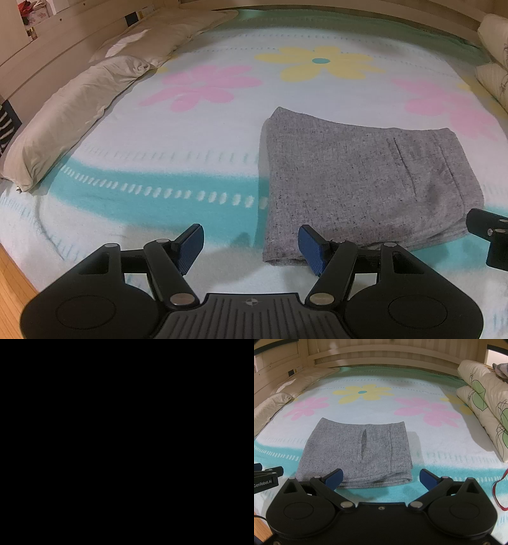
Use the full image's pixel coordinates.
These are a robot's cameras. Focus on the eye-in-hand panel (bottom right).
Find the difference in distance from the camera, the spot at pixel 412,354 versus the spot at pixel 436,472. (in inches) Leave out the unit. 21.0
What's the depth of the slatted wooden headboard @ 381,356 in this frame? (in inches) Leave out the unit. 34.6
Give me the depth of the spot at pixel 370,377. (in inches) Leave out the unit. 30.0
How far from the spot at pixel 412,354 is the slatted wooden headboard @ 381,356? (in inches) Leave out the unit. 11.5
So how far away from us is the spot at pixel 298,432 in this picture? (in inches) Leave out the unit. 15.0
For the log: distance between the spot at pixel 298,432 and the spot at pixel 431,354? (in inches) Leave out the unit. 44.2
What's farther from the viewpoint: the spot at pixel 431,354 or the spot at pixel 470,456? spot at pixel 431,354
